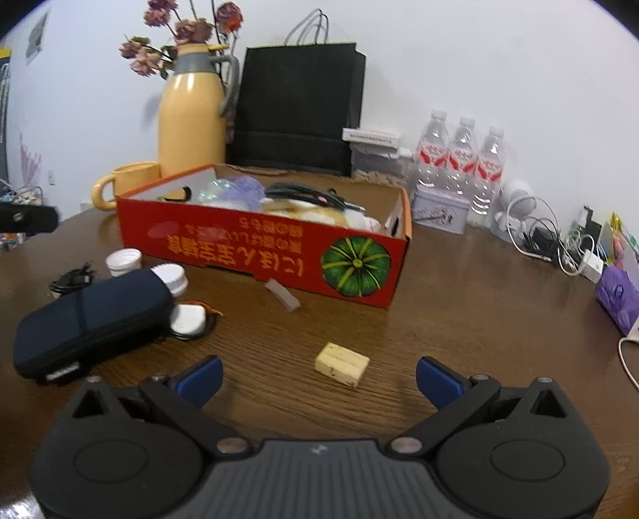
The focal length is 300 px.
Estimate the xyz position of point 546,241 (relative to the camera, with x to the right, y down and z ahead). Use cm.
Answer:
(47.4, -9.9, 48.7)

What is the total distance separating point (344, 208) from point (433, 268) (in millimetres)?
143

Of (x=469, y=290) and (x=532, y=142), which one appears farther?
(x=532, y=142)

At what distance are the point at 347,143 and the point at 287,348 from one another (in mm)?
439

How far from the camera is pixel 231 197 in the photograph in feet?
1.231

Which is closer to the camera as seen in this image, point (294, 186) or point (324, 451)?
point (324, 451)

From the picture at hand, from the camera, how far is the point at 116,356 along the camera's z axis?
0.178m

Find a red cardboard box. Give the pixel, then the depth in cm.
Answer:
(256, 248), 26.7 cm

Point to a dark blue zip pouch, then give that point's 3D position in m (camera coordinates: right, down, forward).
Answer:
(92, 319), at (-0.151, 0.021, 0.154)

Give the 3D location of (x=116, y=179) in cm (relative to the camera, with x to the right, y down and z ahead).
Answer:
(-36.6, -19.6, 41.5)

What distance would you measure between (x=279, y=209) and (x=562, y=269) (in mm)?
535

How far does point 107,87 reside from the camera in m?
0.698

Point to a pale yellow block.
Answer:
[342, 363]

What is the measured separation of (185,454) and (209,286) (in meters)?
0.235

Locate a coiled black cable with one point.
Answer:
(70,280)

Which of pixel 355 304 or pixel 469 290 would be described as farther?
pixel 469 290

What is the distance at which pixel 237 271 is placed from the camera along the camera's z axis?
0.295 meters

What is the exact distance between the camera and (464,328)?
9.95 inches

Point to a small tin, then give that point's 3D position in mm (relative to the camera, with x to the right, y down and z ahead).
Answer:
(439,208), at (215, -144, 492)

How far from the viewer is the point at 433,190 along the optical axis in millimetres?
515

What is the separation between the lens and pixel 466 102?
485mm

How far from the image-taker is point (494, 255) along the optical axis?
0.439 meters
